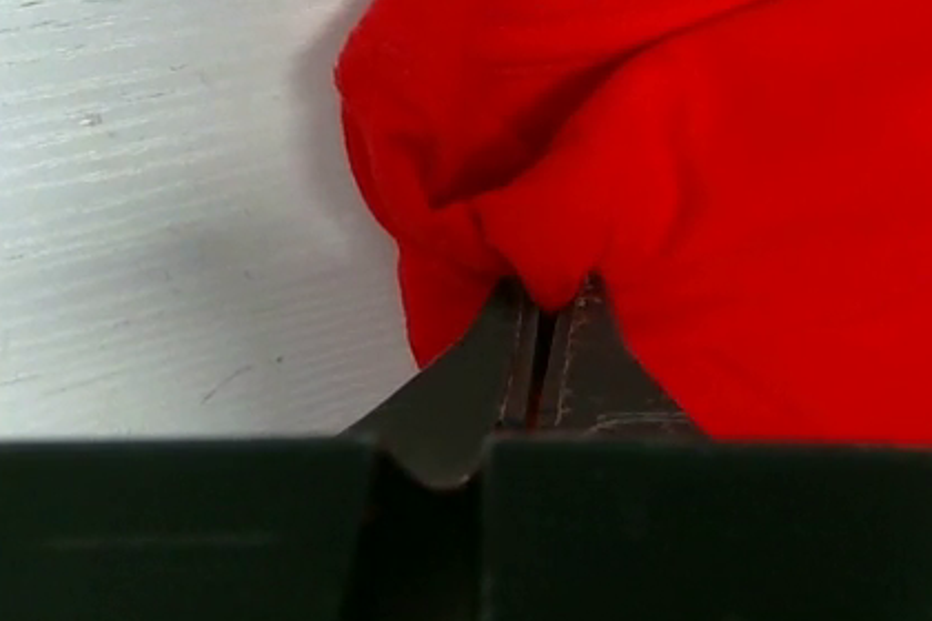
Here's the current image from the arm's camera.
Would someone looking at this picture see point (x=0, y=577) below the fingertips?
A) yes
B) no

A

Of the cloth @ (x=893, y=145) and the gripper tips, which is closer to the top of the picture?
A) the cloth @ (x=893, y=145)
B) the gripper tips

A

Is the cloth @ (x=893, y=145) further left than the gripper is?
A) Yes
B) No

B

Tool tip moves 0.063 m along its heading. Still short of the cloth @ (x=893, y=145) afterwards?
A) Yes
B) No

B

